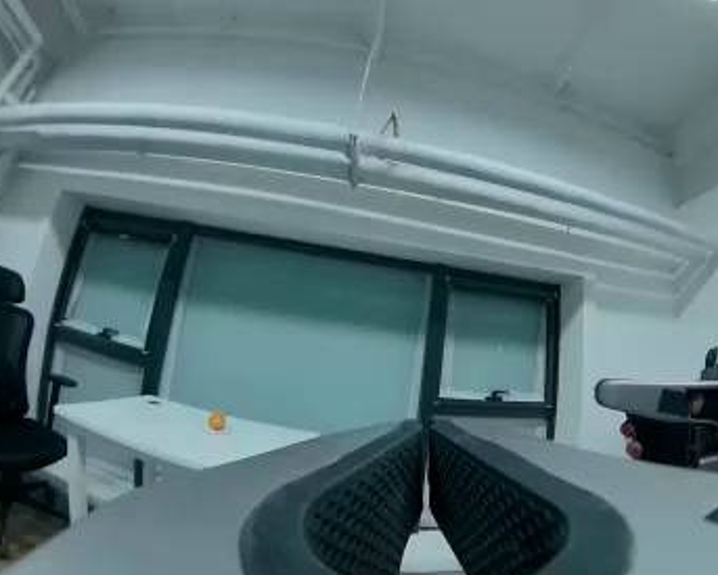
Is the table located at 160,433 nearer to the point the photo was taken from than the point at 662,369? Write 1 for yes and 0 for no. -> 1
